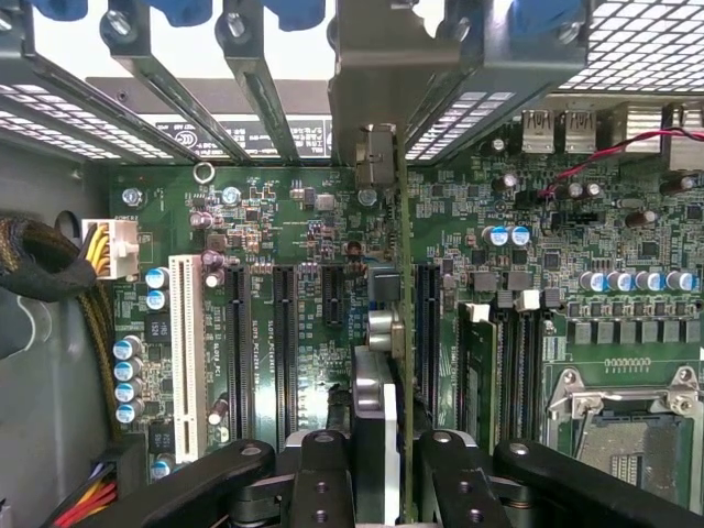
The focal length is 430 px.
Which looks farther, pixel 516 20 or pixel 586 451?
pixel 586 451

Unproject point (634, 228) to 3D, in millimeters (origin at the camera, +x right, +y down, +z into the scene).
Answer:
(128, -19, 194)

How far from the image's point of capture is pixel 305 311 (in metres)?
0.189

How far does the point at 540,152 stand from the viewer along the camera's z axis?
0.576 ft

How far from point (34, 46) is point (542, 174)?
180 mm

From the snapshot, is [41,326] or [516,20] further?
[41,326]

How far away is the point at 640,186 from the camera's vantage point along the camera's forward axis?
19.4cm

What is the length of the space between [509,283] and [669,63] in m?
0.095

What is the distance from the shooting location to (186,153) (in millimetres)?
165

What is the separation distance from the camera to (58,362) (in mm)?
160

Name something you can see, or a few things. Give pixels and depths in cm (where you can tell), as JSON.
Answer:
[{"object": "motherboard", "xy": [276, 220], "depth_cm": 18.6}, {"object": "gpu", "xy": [404, 331]}]

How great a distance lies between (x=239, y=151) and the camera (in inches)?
6.48

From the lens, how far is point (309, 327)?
0.190 meters

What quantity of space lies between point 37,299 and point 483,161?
0.174 m

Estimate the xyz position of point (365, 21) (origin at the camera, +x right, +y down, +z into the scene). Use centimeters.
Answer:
(0.3, -4.5, 7.7)

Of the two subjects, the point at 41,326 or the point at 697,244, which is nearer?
the point at 41,326

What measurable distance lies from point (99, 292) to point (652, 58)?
210 mm

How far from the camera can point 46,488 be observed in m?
0.153
